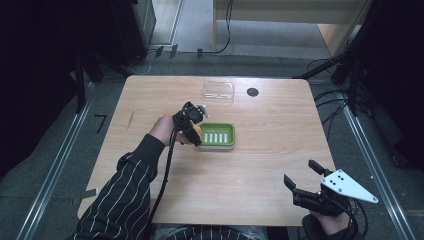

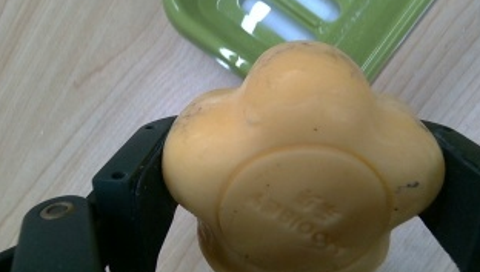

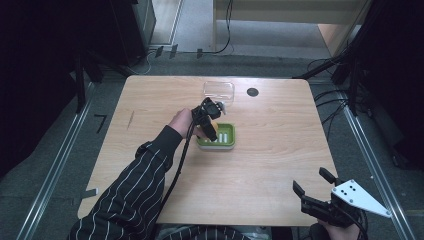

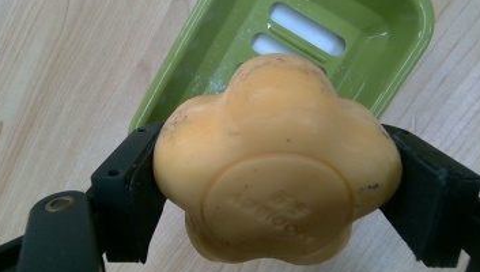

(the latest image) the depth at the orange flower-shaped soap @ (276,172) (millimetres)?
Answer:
59
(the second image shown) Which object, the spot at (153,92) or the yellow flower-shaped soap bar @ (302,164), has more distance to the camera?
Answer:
spot at (153,92)
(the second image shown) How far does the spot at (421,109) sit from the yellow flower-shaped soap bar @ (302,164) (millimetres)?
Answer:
128
